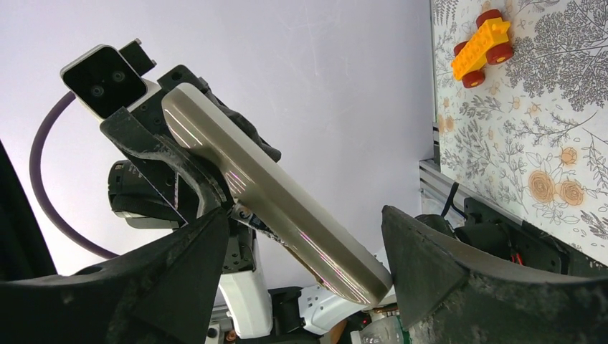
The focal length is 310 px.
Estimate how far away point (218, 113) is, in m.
0.14
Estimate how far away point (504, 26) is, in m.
0.36
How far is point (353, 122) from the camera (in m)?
0.69
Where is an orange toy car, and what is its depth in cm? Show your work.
Pixel: (486, 49)
Edge pixels: (454, 74), (510, 22)
Span in pixels = sqrt((510 - 454)^2 + (74 - 22)^2) = 76 px
True span ≈ 9.8 cm
Depth = focal length * true span / span in pixels = 310 * 9.8 / 76 = 40.0 cm
